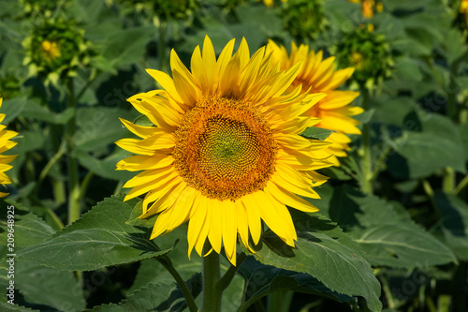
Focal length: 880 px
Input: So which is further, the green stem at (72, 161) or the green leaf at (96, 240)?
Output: The green stem.
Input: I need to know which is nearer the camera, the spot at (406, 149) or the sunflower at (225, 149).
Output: The sunflower at (225, 149).
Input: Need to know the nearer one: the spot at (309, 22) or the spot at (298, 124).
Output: The spot at (298, 124).
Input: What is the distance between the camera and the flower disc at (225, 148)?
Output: Roughly 79.7 cm.
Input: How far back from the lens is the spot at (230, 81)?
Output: Roughly 76.9 cm.
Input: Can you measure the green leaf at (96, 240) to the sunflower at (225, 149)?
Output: Roughly 14.0 cm.
